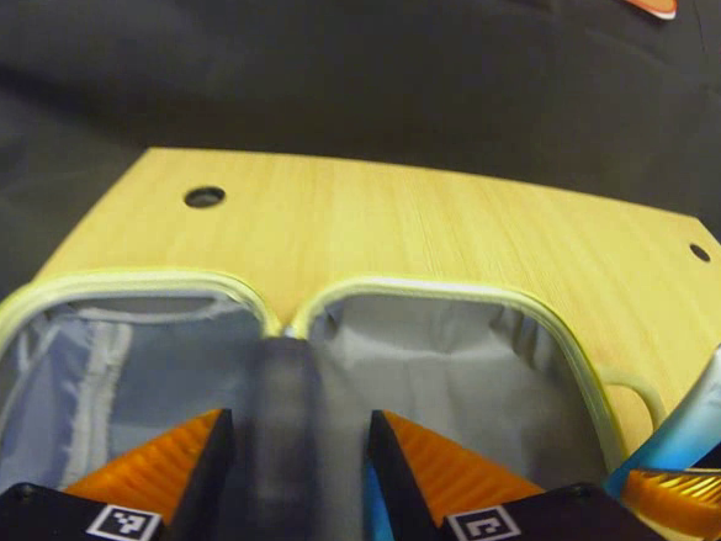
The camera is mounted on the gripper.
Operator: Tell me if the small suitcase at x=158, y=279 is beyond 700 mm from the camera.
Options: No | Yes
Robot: No
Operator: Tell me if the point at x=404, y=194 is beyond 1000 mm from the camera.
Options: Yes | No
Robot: No
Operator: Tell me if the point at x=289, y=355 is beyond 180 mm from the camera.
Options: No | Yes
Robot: Yes
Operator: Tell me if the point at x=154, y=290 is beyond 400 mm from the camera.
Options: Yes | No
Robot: No
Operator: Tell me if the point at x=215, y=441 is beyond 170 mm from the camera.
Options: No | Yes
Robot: No
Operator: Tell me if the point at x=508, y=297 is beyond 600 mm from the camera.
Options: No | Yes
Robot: No
